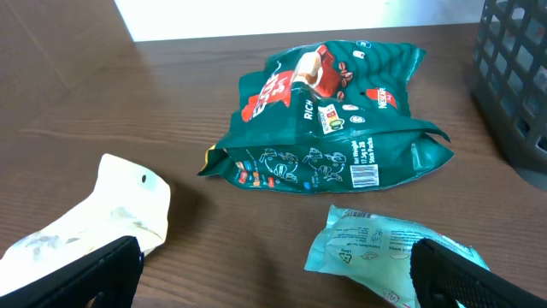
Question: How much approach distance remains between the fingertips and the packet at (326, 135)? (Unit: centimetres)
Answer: ~14.4 cm

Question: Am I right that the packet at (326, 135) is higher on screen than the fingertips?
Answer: Yes

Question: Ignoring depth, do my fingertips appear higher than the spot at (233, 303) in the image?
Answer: Yes

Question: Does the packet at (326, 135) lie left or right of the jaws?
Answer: Right

